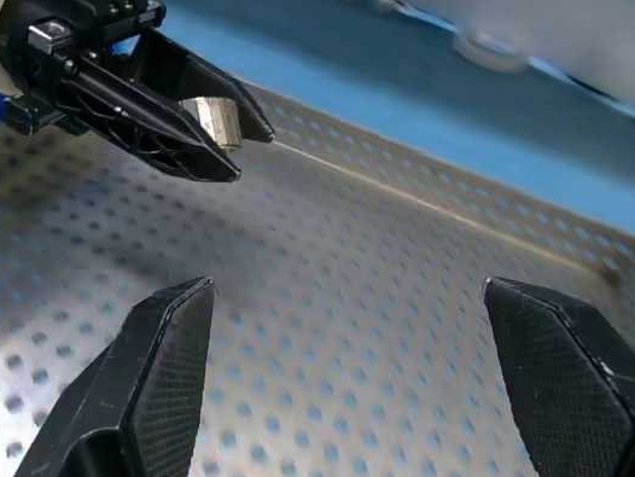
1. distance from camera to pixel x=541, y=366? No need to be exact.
81mm
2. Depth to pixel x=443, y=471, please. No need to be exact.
214mm
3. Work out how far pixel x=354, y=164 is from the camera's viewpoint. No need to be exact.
363mm
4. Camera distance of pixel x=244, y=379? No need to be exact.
222mm
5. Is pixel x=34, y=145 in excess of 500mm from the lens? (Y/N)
N
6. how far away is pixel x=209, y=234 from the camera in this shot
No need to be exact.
283mm
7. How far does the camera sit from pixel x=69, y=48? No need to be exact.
182mm
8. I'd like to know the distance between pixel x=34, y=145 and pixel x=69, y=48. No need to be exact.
141mm
